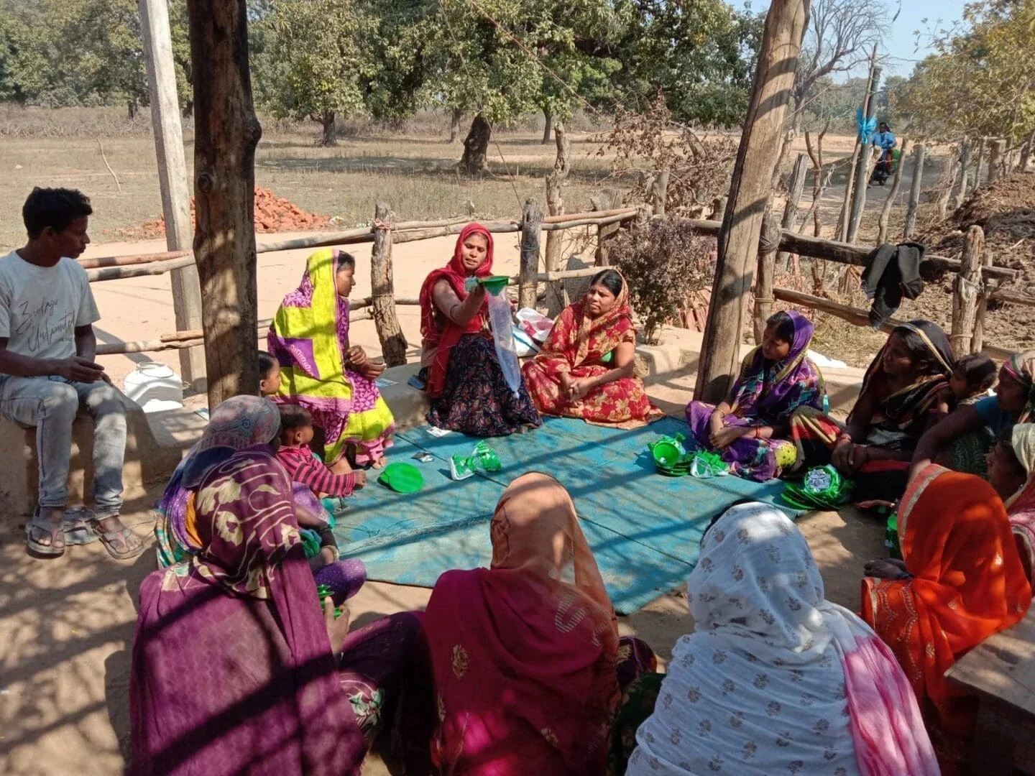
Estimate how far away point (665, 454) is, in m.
4.57
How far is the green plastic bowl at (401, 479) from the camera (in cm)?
428.5
